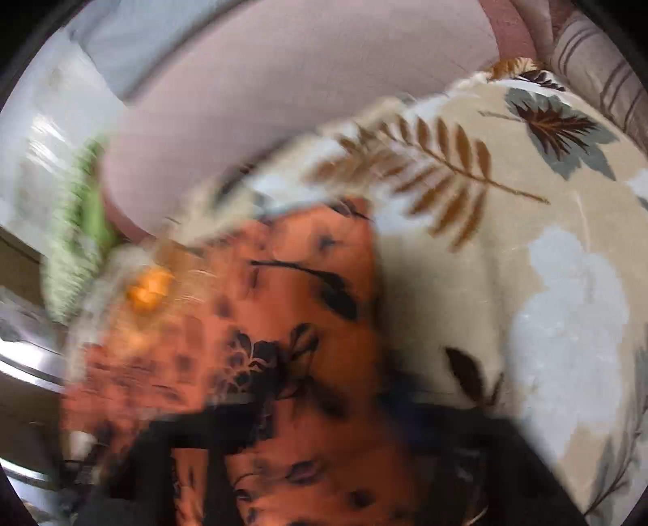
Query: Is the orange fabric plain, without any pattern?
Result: No, it has dark leafy prints on it.
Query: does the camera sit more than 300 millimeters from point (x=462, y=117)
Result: Nope.
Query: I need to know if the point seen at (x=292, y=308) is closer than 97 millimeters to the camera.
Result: Nope.
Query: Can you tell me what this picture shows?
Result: A blurry close-up shows orange fabric with dark leaf prints beside a beige leaf-patterned fabric item, with a pinkish cushion-like shape behind them and dark gripper parts at the bottom.
